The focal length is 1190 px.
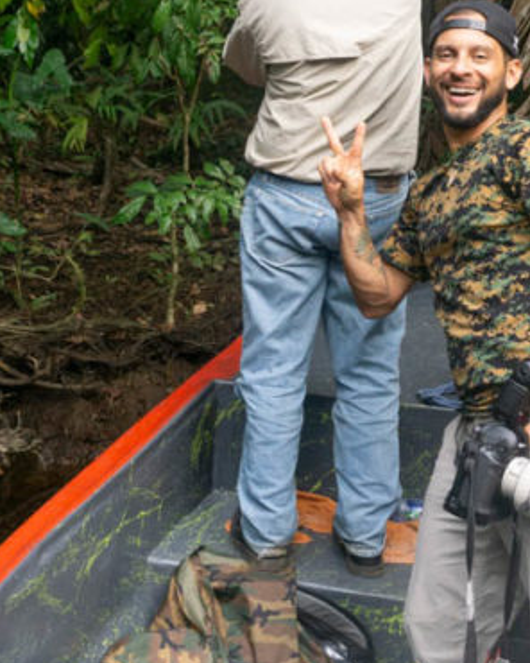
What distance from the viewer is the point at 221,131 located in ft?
20.6

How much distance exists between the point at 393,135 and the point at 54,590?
3.93 feet

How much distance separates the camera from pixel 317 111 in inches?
99.4

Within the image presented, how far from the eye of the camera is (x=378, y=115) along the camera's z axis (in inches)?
101

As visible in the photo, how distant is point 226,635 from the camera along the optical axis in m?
2.48

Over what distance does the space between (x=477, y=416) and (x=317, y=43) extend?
2.95 feet

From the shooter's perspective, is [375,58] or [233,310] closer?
[375,58]

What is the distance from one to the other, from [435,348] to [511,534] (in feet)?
5.72

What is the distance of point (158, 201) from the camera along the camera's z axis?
3891 millimetres

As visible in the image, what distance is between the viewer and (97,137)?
6.47 metres

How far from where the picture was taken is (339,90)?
8.22ft

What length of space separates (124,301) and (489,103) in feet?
10.8

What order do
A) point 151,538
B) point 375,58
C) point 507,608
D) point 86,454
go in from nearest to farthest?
point 507,608, point 375,58, point 151,538, point 86,454

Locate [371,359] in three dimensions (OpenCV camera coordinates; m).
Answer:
(0.23, 0.06, 2.65)

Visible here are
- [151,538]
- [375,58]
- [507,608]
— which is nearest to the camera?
[507,608]

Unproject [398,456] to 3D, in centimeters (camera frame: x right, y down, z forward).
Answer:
(32, 30, 294)

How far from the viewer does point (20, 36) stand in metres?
3.62

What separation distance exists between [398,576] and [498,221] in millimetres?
1129

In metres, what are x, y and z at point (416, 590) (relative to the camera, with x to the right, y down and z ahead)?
(0.26, 0.45, 2.14)

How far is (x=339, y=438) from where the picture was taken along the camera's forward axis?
8.96 ft

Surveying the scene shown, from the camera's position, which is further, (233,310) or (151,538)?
(233,310)

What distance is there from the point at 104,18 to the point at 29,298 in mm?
1545
